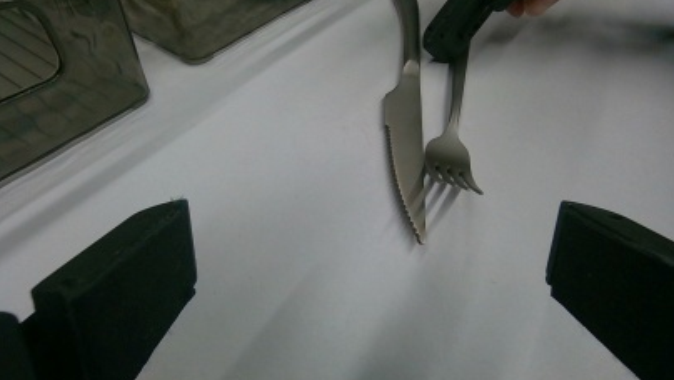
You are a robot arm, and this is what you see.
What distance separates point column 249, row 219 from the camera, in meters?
0.155 m

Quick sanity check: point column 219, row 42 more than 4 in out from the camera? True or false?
True

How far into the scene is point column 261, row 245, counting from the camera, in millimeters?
149 mm

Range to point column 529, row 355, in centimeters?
13.4 cm

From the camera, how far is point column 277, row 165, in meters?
0.174 m

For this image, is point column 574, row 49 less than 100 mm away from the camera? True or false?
False

